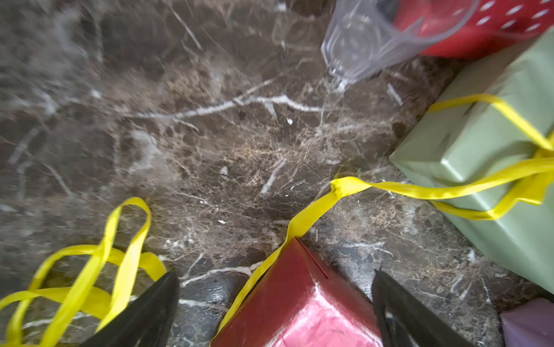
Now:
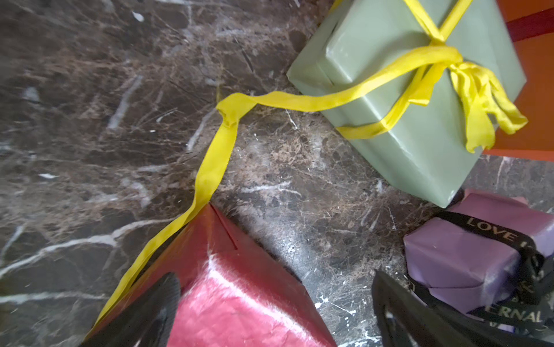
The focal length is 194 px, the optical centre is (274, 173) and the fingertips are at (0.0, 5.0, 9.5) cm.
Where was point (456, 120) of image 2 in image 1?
out of view
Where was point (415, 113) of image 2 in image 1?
[524, 208]
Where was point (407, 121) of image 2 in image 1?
[515, 213]
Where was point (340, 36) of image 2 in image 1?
[454, 149]
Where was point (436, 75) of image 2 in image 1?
[547, 178]
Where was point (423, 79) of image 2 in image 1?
[532, 180]
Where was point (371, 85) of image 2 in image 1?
[481, 187]
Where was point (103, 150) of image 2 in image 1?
[255, 207]
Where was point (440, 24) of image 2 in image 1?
[548, 134]
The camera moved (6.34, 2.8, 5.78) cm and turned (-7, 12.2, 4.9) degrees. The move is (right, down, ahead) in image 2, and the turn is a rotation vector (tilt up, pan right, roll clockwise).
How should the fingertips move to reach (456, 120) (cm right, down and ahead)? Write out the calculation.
Same point in image 1: out of view, so can't triangulate
Depth by eye ≈ 15.5 cm
Right of the camera ≈ 14.6 cm
Down from the camera ≈ -4.0 cm
Offset = (right, down, depth) − fingertips = (14.6, -4.0, 15.5) − (0.0, 5.0, 9.5) = (14.6, -9.0, 6.0) cm
Between the fingers? no
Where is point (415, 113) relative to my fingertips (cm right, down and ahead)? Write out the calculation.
Same point in image 1: (524, 208)
Lens distortion: small, but non-square pixels can throw off triangulation
Depth by eye ≈ 14.0 cm
Right of the camera ≈ 10.2 cm
Down from the camera ≈ -4.0 cm
Offset = (right, down, depth) − fingertips = (10.2, -4.0, 14.0) − (0.0, 5.0, 9.5) = (10.2, -9.0, 4.5) cm
Between the fingers? no
